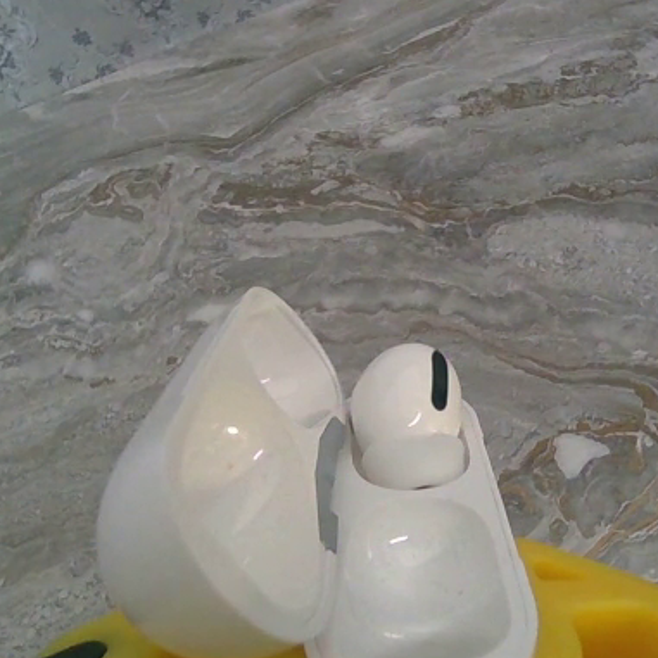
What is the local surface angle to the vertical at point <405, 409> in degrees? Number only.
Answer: 87
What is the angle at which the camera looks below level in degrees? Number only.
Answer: 52
